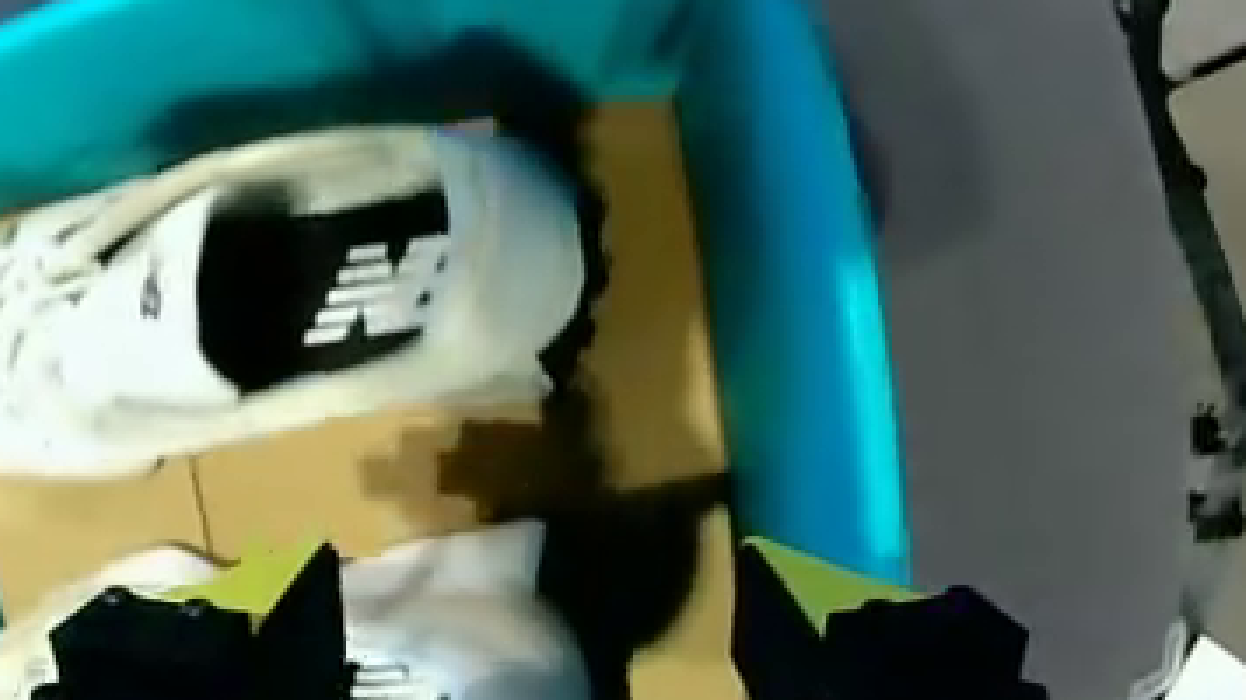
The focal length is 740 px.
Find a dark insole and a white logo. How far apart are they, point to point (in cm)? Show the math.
Dark insole: at (306, 292), depth ≈ 23.1 cm
White logo: at (383, 299), depth ≈ 22.7 cm
Difference across the image ≈ 2.7 cm
Depth difference = 23.1 − 22.7 = 0.4 cm
Straight-line distance = √(difference across the image² + depth difference²) = √(2.7² + 0.4²) = 2.7 cm
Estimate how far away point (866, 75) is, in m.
0.273
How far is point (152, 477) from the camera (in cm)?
27.2
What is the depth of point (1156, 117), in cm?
95.2
